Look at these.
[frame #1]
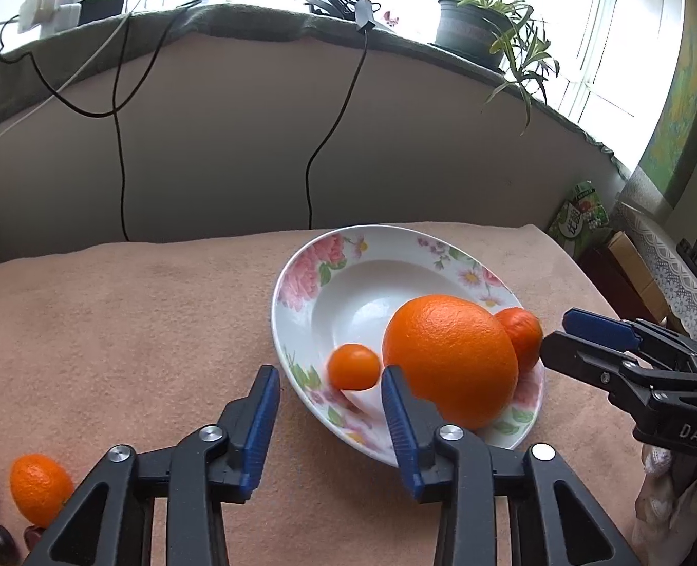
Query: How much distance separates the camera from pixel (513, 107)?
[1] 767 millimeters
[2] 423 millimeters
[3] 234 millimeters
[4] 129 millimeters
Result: [2]
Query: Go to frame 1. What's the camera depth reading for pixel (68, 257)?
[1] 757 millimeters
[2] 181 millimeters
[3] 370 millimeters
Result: [2]
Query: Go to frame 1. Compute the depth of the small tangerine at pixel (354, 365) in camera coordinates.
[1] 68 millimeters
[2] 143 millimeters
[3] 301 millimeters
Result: [2]
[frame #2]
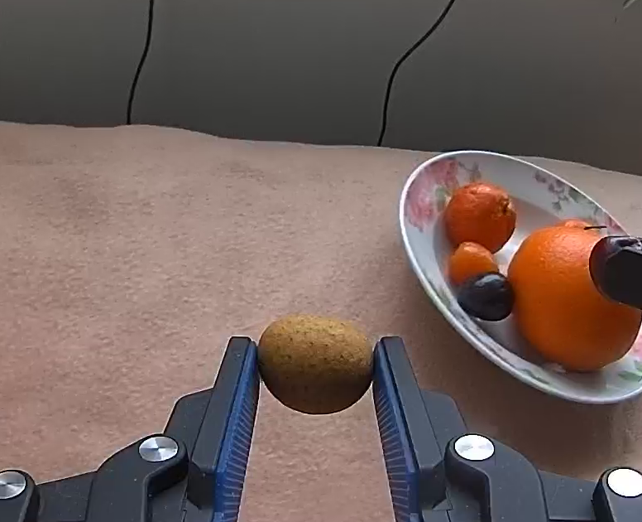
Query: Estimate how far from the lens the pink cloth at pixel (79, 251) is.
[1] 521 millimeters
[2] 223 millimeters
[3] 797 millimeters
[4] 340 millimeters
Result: [2]
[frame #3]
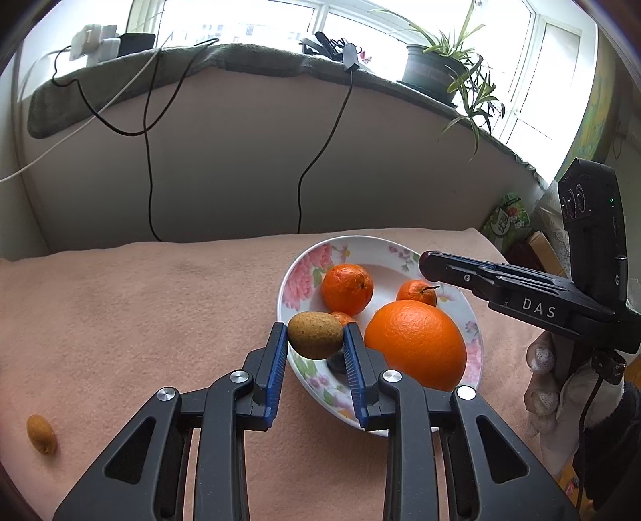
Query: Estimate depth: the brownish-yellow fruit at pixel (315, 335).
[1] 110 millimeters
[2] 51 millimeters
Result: [1]
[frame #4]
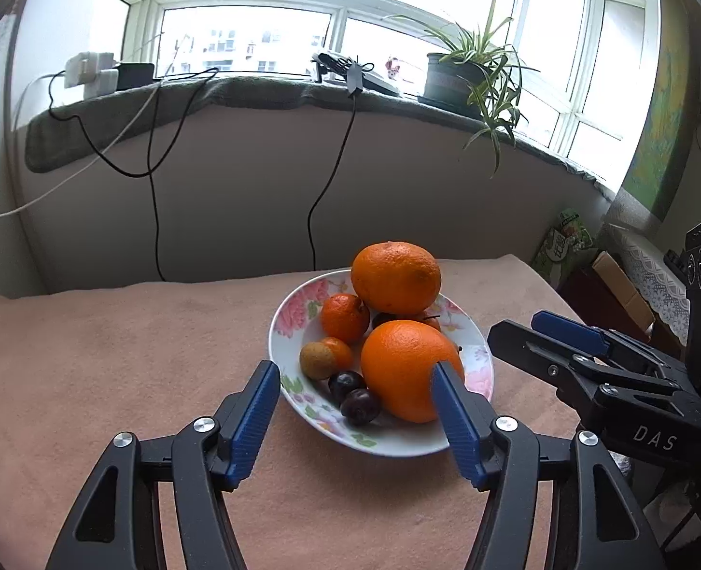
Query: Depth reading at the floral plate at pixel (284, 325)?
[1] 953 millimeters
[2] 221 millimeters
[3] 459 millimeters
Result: [2]
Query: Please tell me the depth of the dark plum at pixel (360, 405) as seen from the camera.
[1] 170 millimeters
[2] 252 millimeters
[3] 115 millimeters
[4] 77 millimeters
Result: [1]
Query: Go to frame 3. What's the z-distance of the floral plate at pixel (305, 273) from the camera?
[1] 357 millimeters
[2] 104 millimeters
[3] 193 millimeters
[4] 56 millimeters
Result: [3]
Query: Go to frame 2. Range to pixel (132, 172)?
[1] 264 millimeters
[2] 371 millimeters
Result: [1]
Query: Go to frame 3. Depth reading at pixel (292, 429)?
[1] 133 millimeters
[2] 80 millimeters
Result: [1]
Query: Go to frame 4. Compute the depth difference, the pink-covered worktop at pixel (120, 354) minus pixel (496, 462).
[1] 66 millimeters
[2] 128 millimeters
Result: [2]
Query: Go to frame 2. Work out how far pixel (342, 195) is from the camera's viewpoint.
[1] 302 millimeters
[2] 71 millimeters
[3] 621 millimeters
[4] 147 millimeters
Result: [1]
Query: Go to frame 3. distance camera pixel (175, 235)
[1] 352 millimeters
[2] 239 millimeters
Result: [1]
